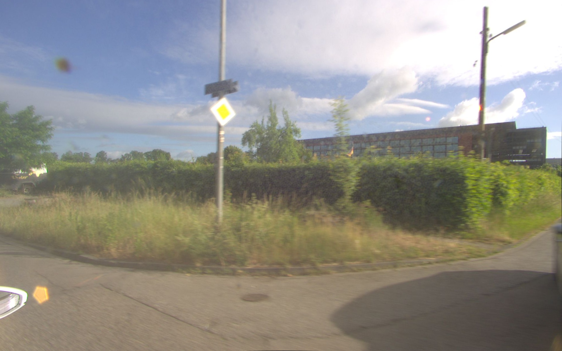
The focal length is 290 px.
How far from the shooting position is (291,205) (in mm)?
10652

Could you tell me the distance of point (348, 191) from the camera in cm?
713

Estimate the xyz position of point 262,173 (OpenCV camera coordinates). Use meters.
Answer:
(-0.79, -0.29, 11.71)

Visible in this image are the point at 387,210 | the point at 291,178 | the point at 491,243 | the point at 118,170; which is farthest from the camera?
the point at 118,170

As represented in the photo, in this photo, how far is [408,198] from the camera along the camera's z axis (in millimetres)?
8621

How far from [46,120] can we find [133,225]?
19.2m

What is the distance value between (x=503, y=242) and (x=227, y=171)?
984cm

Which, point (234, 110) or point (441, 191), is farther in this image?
point (441, 191)

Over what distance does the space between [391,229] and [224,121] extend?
16.8 ft

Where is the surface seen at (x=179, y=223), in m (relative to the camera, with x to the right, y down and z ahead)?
(-2.38, 0.97, 6.74)

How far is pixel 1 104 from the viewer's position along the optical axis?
17939 mm

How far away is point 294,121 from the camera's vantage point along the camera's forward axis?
708 inches

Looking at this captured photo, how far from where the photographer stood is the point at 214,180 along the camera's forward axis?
13.0 m

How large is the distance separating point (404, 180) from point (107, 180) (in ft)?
58.0

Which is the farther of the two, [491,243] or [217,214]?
[217,214]

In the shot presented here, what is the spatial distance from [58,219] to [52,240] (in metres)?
0.47

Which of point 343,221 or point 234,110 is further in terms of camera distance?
point 343,221

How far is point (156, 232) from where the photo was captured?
573 centimetres

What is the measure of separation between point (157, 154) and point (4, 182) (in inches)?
393

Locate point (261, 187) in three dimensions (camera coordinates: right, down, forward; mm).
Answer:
(-791, 245, 11632)

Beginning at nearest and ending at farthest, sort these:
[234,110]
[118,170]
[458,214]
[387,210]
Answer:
1. [234,110]
2. [458,214]
3. [387,210]
4. [118,170]

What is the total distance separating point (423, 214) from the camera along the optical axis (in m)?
8.21

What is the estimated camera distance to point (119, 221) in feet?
21.1
